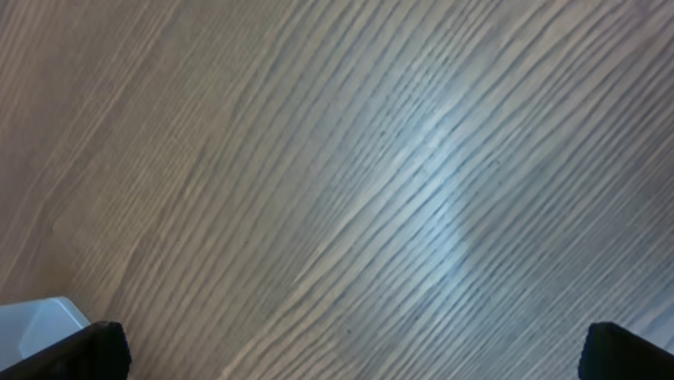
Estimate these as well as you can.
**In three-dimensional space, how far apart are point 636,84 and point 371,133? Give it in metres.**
0.152m

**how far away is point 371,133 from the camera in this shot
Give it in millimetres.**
309mm

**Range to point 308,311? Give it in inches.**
13.1in

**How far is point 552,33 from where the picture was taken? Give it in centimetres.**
26.6cm

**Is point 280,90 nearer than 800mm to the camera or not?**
Yes

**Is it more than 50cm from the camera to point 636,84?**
No

